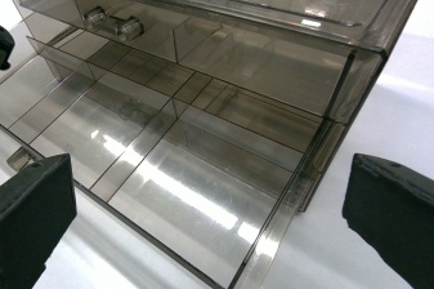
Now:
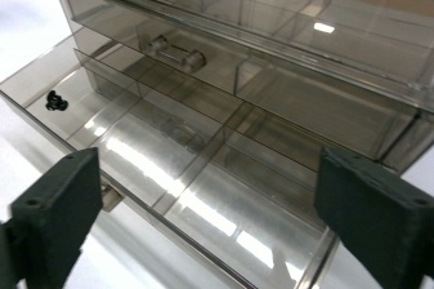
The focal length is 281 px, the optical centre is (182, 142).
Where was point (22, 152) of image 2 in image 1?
out of view
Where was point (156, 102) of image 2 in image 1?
[112, 84]
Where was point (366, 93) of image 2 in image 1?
[297, 37]
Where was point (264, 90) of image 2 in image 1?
[204, 53]
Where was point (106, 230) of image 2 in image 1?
hidden
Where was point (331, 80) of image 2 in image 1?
[262, 28]
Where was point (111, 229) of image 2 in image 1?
hidden
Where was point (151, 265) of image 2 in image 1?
[108, 252]
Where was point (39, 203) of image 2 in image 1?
on the gripper
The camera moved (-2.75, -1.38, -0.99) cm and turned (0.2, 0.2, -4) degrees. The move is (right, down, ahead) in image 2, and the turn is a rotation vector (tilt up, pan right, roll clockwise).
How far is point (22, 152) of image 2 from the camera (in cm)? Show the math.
Match in image 1: out of view, so can't triangulate
Depth ≈ 22.7 cm
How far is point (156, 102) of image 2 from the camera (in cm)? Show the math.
Match in image 1: (112, 84)
Lens distortion: small
Without the rotation = (112, 84) rotated by (-0.2, -0.2, 4) degrees = (115, 80)
Disparity in x = 115 - 156 = -41 px
Pixels from centre = 115 - 182 = -67 px
Depth = (focal length × move right - pixels from centre × move ahead) / disparity = (281 × (-2.75) - (-67) × (-0.99)) / (-41) = (-772.75 - 66.33) / (-41) = -839.08 / (-41) = 20.5 cm
